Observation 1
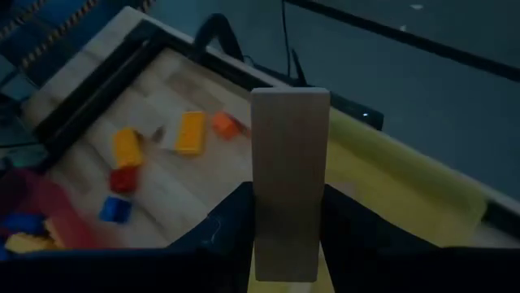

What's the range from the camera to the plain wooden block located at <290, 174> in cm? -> 9.3 centimetres
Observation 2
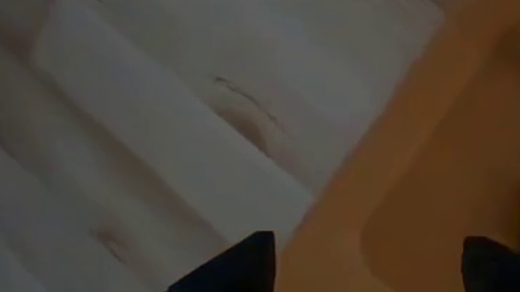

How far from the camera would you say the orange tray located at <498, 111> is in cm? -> 15.1 centimetres
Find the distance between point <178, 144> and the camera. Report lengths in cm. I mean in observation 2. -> 21.2 centimetres
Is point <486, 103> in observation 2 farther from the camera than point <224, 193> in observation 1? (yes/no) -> no
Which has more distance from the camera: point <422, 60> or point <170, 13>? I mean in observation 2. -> point <170, 13>
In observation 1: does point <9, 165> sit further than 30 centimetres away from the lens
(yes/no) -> yes
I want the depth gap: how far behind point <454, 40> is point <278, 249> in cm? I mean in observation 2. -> 3.8 centimetres
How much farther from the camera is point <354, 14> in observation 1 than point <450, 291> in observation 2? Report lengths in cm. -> 140.2 centimetres
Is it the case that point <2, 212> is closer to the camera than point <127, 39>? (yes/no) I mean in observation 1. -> yes
